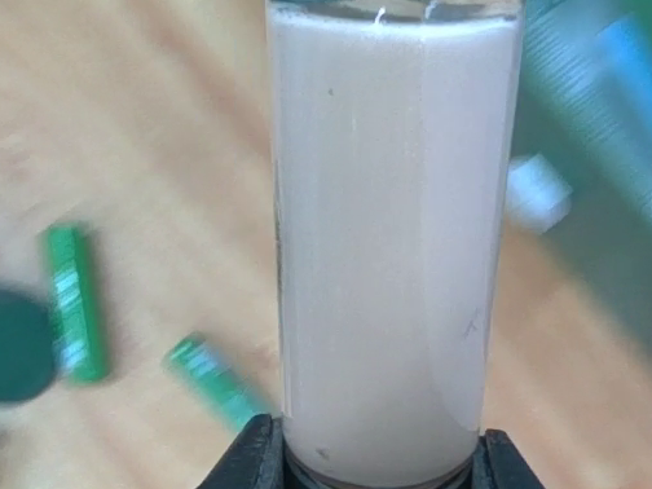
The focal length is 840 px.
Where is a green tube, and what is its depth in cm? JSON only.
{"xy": [76, 308], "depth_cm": 35.3}
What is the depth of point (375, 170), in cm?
9.3
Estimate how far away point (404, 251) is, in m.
0.098
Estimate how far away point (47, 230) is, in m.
0.354
